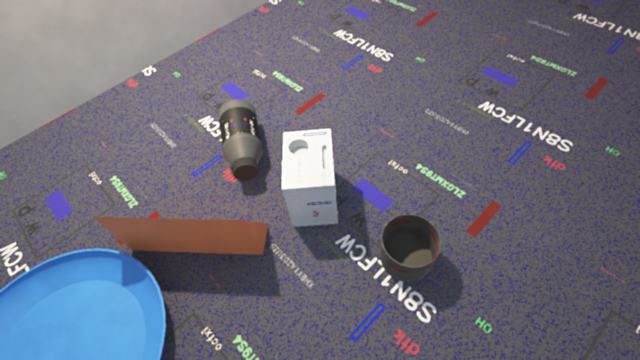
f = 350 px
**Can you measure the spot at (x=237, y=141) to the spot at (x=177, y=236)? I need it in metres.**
0.131

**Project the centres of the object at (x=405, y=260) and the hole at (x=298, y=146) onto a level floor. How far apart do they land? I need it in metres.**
0.145

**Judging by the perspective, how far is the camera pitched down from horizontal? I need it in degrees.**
54

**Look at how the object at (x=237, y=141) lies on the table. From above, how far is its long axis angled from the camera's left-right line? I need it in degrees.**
76

